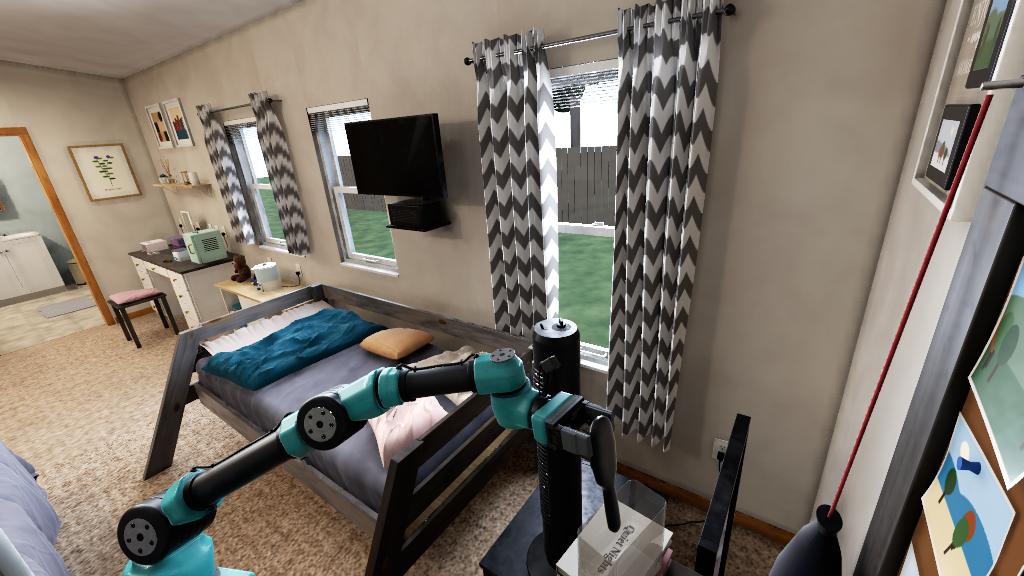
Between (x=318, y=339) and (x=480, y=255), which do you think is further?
(x=318, y=339)

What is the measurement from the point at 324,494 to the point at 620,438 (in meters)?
1.418

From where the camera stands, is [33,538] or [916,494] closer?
[916,494]

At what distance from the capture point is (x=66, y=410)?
10.297ft

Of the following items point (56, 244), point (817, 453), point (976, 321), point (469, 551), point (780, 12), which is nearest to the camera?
point (976, 321)

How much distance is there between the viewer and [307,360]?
230.9 centimetres

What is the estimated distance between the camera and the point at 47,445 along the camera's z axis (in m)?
2.766

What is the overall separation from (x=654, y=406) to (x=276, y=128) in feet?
9.888

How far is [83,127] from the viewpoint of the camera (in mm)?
4258

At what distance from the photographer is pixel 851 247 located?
132.6 cm

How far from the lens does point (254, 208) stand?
3.741 meters

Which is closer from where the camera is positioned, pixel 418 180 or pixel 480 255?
pixel 418 180

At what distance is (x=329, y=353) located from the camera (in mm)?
2396

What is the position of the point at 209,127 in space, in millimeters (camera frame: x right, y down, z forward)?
(-2509, -1331, 3430)

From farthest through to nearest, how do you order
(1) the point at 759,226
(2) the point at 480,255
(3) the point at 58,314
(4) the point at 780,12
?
(3) the point at 58,314 > (2) the point at 480,255 > (1) the point at 759,226 > (4) the point at 780,12

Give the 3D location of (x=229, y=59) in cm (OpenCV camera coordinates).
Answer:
(-210.7, -170.4, 308.4)

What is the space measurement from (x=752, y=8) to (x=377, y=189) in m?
1.803

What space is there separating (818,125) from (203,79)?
4.275 metres

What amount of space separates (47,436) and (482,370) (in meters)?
3.880

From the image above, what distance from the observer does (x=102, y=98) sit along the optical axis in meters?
4.336

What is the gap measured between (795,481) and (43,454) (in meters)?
4.323

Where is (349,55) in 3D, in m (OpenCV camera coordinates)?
(-0.921, -1.318, 2.344)

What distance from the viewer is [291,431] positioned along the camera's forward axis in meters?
0.817
